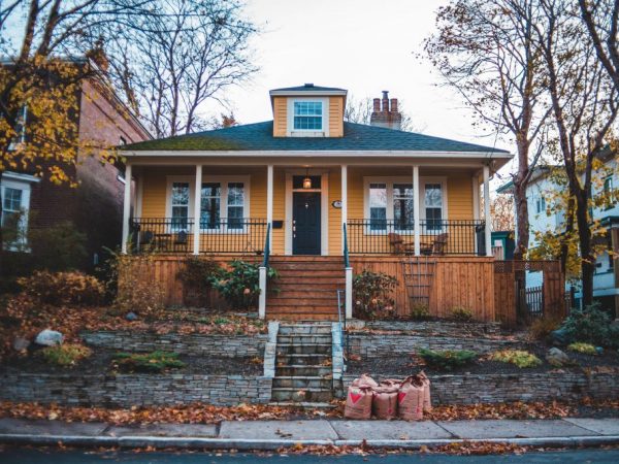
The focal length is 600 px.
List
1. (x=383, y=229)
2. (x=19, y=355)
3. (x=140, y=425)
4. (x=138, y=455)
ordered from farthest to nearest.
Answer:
1. (x=383, y=229)
2. (x=19, y=355)
3. (x=140, y=425)
4. (x=138, y=455)

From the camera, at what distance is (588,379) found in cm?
1055

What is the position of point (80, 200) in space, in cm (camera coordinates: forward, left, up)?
(1853, 704, 97)

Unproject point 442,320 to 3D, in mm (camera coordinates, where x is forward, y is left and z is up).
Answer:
(15289, -3370, -2242)

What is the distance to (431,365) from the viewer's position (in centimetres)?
1115

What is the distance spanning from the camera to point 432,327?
1416 centimetres

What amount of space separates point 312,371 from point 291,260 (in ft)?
19.2

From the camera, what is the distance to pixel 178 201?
18.9 metres

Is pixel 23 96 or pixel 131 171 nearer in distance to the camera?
pixel 23 96

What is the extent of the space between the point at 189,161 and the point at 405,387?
10355mm

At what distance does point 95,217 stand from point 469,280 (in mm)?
12017

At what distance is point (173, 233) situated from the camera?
18.4 m

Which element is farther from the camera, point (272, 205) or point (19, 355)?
point (272, 205)

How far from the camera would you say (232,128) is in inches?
808

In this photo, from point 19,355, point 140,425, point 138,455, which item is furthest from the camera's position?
point 19,355

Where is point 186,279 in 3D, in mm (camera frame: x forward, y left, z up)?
(15805, 3239, -1261)

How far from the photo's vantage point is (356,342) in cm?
1227

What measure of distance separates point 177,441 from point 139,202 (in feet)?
40.1

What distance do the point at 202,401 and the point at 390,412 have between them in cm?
301

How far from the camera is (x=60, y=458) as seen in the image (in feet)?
22.9

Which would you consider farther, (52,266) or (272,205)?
(272,205)

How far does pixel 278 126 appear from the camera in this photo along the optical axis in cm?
1969

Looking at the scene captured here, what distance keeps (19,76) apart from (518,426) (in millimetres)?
11002
